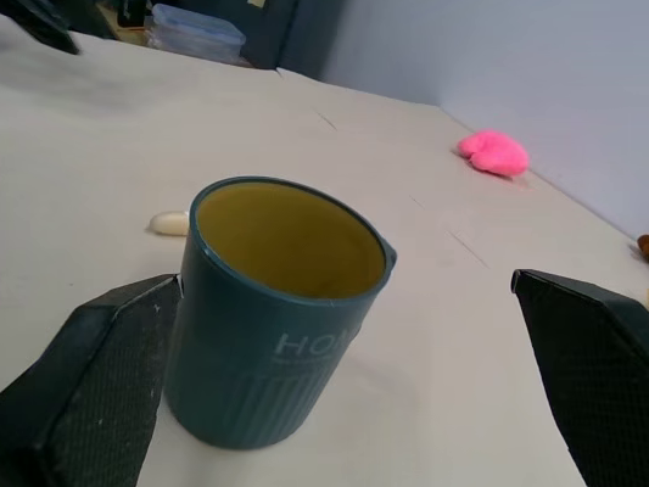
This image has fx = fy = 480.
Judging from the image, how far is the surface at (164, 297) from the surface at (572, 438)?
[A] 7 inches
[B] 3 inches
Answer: B
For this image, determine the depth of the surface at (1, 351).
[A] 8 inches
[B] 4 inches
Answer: A
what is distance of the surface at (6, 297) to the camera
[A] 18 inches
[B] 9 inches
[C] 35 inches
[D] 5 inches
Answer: B
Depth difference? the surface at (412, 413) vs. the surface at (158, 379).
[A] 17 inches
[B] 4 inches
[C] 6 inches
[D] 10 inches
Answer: C
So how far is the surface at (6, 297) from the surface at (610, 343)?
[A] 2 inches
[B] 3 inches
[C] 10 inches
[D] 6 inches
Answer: C
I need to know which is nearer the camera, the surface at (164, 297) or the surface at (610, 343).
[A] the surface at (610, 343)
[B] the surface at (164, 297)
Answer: A
